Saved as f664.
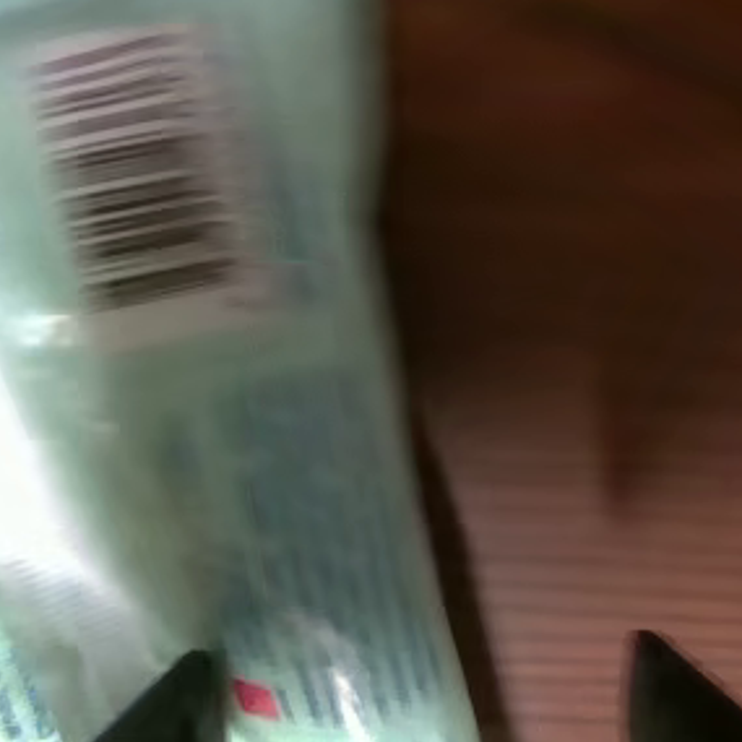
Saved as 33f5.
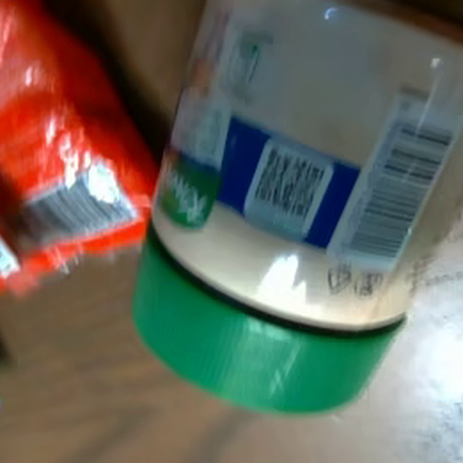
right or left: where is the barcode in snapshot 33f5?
Left
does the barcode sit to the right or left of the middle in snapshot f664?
Left
